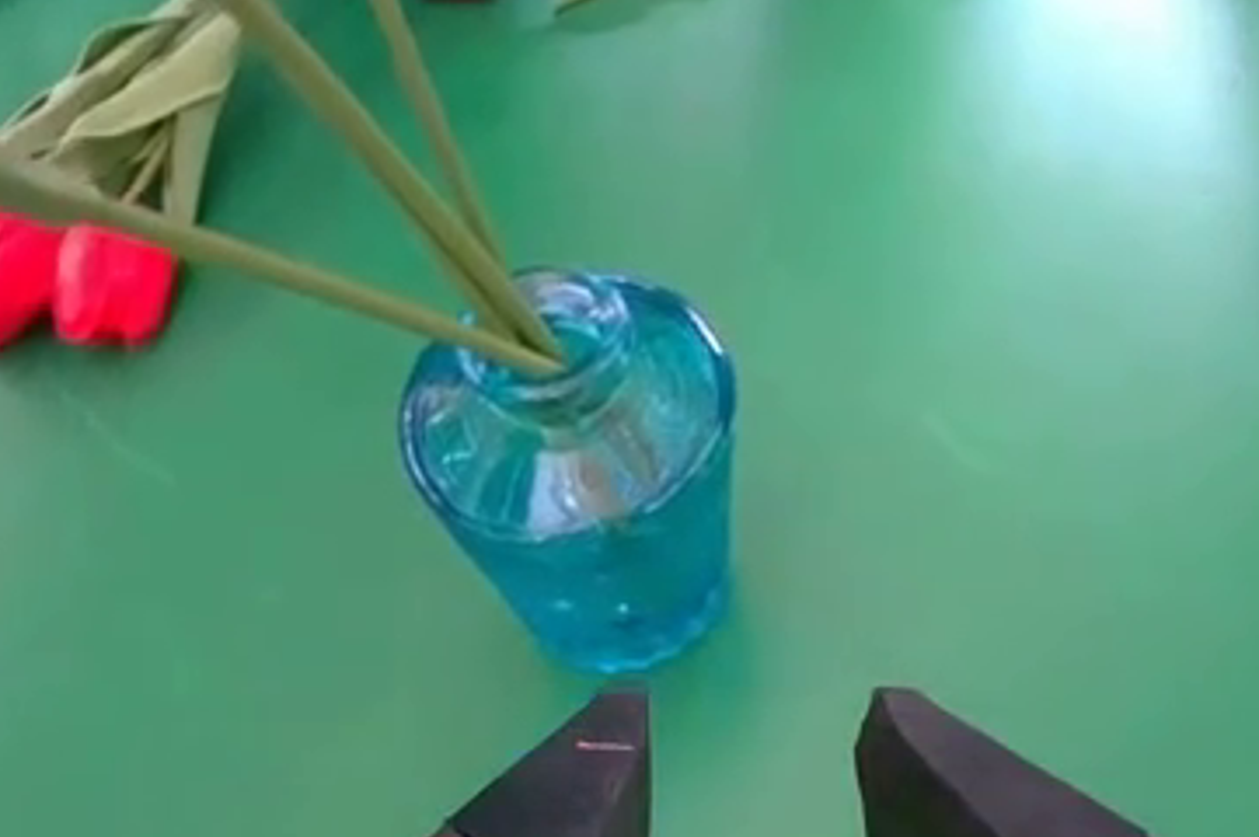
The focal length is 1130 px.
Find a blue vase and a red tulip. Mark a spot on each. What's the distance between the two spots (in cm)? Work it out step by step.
Blue vase: at (566, 465), depth ≈ 22.4 cm
Red tulip: at (116, 273), depth ≈ 36.6 cm
Gap in the image plane ≈ 17.1 cm
Depth gap = 36.6 - 22.4 = 14.2 cm
Distance = √(gap in the image plane² + depth gap²) = √(17.1² + 14.2²) = 22.2 cm
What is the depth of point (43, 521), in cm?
34.5
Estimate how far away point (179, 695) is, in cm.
30.6
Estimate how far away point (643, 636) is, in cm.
27.0
